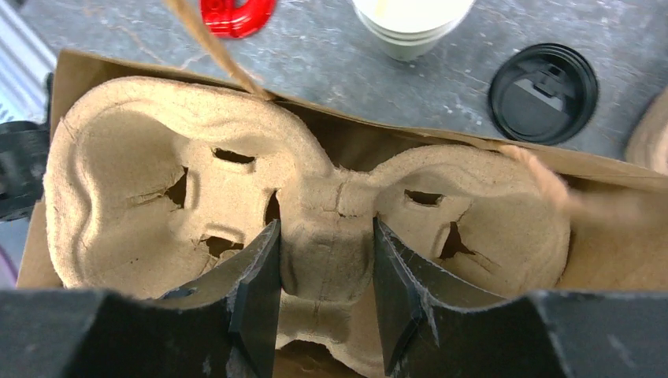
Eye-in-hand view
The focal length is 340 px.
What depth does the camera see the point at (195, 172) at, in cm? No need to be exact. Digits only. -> 16
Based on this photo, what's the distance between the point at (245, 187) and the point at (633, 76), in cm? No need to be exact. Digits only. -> 38
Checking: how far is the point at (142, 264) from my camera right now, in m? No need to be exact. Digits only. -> 0.15
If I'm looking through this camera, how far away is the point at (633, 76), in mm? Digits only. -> 319
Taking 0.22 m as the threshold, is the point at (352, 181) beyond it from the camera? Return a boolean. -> false
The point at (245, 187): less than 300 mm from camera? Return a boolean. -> true
